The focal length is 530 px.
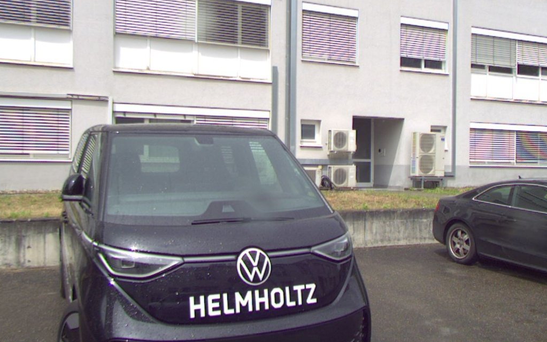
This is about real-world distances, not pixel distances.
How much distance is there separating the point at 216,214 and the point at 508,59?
57.8ft

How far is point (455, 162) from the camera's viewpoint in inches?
684

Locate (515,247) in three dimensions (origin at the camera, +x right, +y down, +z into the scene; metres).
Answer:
(3.34, 1.02, 7.42)

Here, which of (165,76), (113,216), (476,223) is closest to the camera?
(113,216)

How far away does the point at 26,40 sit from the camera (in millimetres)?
12504

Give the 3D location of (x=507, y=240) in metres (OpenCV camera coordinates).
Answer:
(3.30, 0.95, 7.57)

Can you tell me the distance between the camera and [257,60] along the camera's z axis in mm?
14821

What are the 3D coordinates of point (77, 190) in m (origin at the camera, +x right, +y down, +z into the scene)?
(-1.49, 0.14, 3.99)

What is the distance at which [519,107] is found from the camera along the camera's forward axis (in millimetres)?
18541

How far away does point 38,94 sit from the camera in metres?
12.4

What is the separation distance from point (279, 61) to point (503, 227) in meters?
8.74

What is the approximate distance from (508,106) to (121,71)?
12.9 meters

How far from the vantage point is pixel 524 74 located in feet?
61.8

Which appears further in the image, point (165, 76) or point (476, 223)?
point (165, 76)

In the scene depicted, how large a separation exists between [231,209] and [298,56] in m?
12.2

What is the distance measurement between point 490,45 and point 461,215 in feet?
38.0

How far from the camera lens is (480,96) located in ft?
58.5

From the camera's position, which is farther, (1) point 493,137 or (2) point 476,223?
(1) point 493,137

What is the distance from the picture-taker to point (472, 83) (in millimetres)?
17915

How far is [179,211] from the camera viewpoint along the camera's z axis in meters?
3.40

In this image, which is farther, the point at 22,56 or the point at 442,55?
the point at 442,55

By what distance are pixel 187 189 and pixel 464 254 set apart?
565 centimetres

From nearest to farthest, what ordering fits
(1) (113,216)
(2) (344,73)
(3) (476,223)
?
(1) (113,216), (3) (476,223), (2) (344,73)
